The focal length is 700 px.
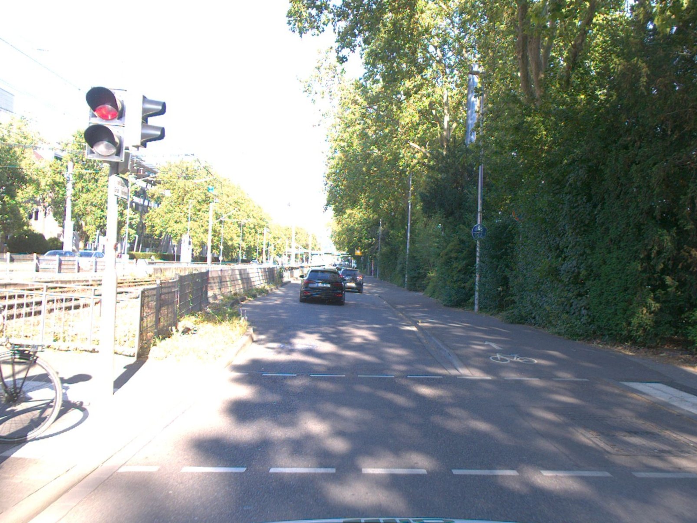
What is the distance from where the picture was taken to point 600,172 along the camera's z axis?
1466 cm

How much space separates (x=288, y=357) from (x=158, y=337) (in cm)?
227

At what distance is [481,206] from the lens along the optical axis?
26495 mm

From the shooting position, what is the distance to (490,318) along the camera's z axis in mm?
22405

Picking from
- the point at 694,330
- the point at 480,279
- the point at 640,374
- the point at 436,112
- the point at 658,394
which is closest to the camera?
the point at 658,394

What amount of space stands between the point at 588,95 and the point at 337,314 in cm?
1082

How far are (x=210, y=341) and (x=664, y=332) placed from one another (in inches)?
321

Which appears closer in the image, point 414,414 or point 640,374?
point 414,414

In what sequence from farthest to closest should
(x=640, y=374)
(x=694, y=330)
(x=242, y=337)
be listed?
1. (x=242, y=337)
2. (x=694, y=330)
3. (x=640, y=374)

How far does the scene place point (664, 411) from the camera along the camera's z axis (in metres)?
7.77

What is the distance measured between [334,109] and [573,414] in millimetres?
35312

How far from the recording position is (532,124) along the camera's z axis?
58.1 feet

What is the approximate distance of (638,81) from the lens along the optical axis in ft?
37.1

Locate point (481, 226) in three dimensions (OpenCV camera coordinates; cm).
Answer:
(499, -125, 2630)

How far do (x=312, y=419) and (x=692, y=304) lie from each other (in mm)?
9223

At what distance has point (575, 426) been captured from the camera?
273 inches

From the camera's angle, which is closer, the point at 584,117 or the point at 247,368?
the point at 247,368

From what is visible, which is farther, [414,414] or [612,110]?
[612,110]

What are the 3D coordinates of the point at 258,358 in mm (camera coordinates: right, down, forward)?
(-1509, 1542, 11817)

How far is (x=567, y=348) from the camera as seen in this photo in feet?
42.8

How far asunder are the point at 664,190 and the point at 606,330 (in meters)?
3.13

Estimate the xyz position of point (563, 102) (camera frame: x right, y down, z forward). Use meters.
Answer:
(4.66, -3.27, 15.11)

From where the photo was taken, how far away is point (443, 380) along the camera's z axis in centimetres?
960
